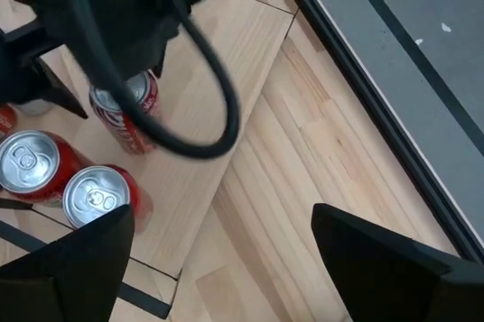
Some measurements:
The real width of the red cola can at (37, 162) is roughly 6.4 centimeters.
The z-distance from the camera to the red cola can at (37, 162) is 24.6 centimeters.
